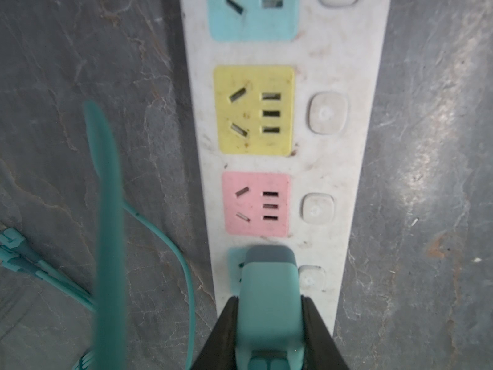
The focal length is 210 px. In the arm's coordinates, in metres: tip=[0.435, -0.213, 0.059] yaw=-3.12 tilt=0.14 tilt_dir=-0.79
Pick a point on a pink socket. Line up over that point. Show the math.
Pink socket: pixel (255, 205)
Where the gripper would land: (278, 233)
Error right in the picture ~ -0.010 m
Error up in the picture ~ 0.035 m
Picture right, in the arm's axes = (cos(yaw), sin(yaw)) = (cos(-3.12), sin(-3.12)) = (-1.000, -0.022)
Picture up, in the arm's axes = (-sin(yaw), cos(yaw)) = (0.022, -1.000)
Move = error right * picture right + error up * picture up = -0.010 * (-1.000, -0.022) + 0.035 * (0.022, -1.000) = (0.011, -0.035) m
Target = tip + move = (0.435, -0.213) + (0.011, -0.035) = (0.446, -0.248) m
Length of the move = sqrt(0.011**2 + (-0.035)**2) = 0.037 m
Lined up already (within 0.02 m)? 0.037 >= 0.02, so no
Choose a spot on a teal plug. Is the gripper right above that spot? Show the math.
Teal plug: pixel (270, 281)
Where the gripper would land: (278, 233)
Error right in the picture ~ -0.001 m
Error up in the picture ~ 0.013 m, ignoring height (the point only appears below the landing spot because of the viewpoint)
Picture right, in the arm's axes = (cos(yaw), sin(yaw)) = (cos(-3.12), sin(-3.12)) = (-1.000, -0.022)
Picture up, in the arm's axes = (-sin(yaw), cos(yaw)) = (0.022, -1.000)
Move = error right * picture right + error up * picture up = -0.001 * (-1.000, -0.022) + 0.013 * (0.022, -1.000) = (0.001, -0.013) m
Target = tip + move = (0.435, -0.213) + (0.001, -0.013) = (0.436, -0.226) m
Length of the move = sqrt(0.001**2 + (-0.013)**2) = 0.013 m
Lined up (within 0.02 m)? 0.013 < 0.02, so yes
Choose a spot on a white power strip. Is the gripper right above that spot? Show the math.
White power strip: pixel (328, 159)
Where the gripper would land: (278, 233)
Error right in the picture ~ 0.024 m
Error up in the picture ~ 0.058 m
Picture right, in the arm's axes = (cos(yaw), sin(yaw)) = (cos(-3.12), sin(-3.12)) = (-1.000, -0.022)
Picture up, in the arm's axes = (-sin(yaw), cos(yaw)) = (0.022, -1.000)
Move = error right * picture right + error up * picture up = 0.024 * (-1.000, -0.022) + 0.058 * (0.022, -1.000) = (-0.023, -0.059) m
Target = tip + move = (0.435, -0.213) + (-0.023, -0.059) = (0.412, -0.272) m
Length of the move = sqrt((-0.023)**2 + (-0.059)**2) = 0.063 m
Lined up (within 0.02 m)? 0.063 >= 0.02, so no
